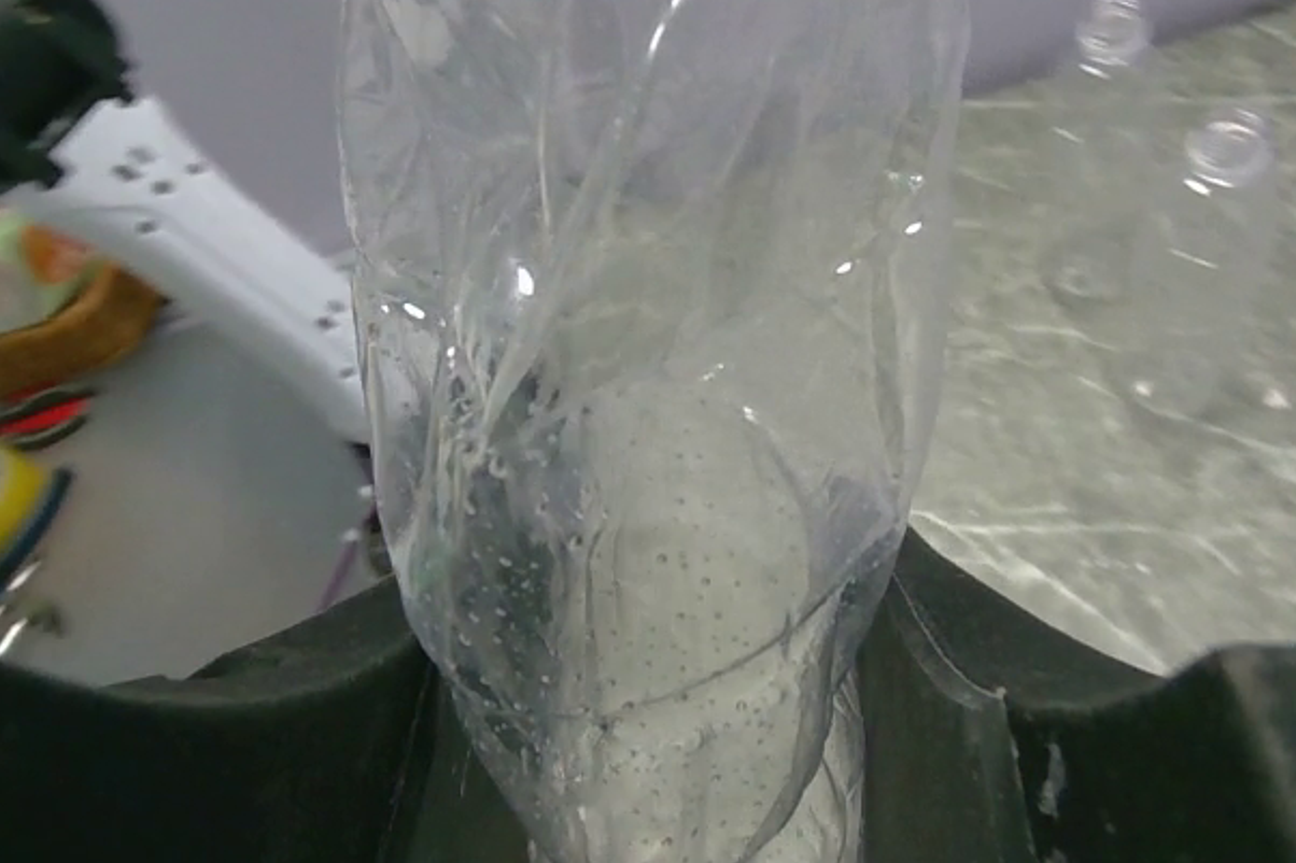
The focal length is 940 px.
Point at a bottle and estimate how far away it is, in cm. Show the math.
Position in the image: (1208, 231)
Endpoints: (1133, 241), (1261, 279)
Apparent span = √((1261 - 1133)² + (279 - 241)²) = 134 px
Physical span ≈ 6.2 cm
Distance = focal length · physical span / apparent span = 940 · 6.2 / 134 = 43.5 cm
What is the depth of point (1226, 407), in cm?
55.2
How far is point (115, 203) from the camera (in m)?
0.38
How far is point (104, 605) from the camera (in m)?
0.66
